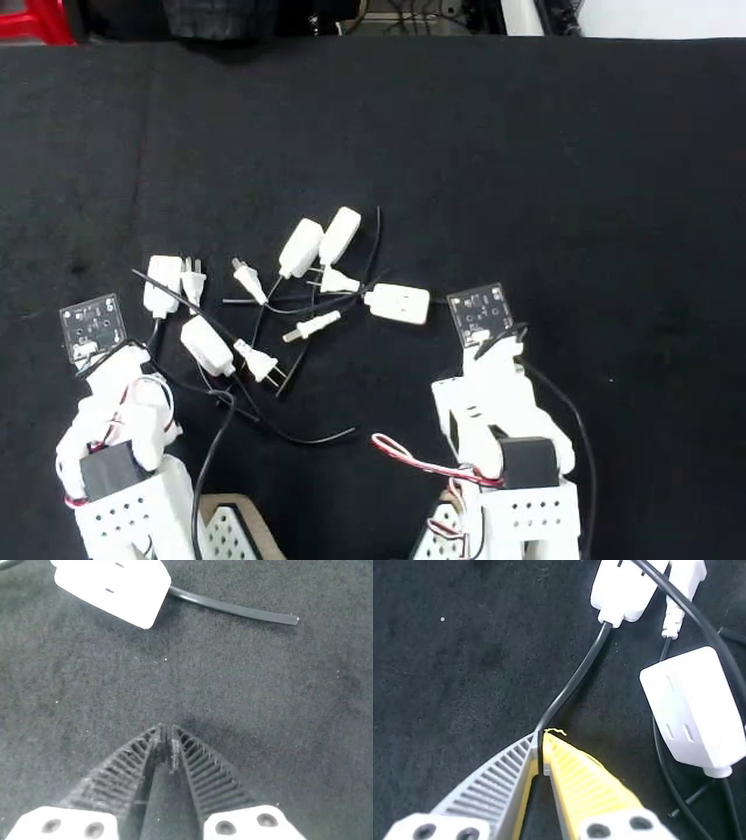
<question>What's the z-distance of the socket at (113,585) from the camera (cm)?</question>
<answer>about 11.6 centimetres</answer>
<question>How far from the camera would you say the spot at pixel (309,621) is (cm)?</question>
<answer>about 14.4 centimetres</answer>
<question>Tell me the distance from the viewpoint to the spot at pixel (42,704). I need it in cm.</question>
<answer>about 13.3 centimetres</answer>
